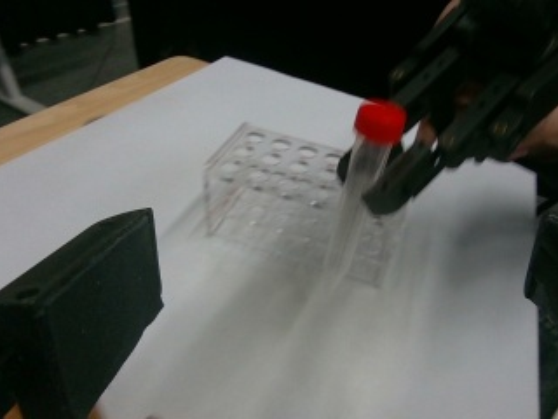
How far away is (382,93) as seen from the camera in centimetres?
100.8

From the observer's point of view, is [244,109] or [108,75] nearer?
[244,109]

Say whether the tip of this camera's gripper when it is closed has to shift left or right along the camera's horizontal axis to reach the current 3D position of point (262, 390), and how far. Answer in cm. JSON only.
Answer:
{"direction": "left", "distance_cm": 2.8}

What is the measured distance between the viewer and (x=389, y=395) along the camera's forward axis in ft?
0.792

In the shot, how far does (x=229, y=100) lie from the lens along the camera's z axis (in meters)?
0.529

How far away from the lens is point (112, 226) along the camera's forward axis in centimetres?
7.9

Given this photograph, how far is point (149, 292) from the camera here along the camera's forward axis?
0.084m

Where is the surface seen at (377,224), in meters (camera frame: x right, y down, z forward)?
(0.071, 0.011, 0.268)

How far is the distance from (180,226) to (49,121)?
27.5 cm

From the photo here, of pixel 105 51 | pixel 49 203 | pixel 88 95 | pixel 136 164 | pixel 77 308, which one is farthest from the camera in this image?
pixel 105 51

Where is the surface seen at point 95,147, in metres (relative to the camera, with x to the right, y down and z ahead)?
(-0.197, -0.067, 0.423)

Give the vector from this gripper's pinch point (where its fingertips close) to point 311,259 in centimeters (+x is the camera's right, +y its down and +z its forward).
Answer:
(1.0, 3.4, 20.6)

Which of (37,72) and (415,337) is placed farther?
(37,72)

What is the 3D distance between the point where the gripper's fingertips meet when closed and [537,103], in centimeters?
12.5

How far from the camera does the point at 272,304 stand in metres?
0.289

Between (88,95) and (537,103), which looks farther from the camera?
(88,95)

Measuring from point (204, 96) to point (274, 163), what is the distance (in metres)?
0.268

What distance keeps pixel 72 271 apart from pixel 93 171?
1.198 ft

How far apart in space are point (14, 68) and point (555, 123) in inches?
91.03

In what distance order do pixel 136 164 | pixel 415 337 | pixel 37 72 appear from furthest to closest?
pixel 37 72 > pixel 136 164 > pixel 415 337

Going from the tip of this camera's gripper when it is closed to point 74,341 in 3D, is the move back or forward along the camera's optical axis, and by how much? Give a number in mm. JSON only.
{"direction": "back", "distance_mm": 49}

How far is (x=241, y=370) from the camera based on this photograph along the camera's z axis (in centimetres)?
24.9

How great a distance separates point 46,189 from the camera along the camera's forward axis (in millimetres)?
367

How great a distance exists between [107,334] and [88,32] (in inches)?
107.36

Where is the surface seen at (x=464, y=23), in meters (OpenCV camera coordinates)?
(0.099, -0.099, 0.194)

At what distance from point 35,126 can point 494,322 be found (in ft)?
1.763

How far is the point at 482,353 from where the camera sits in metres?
0.266
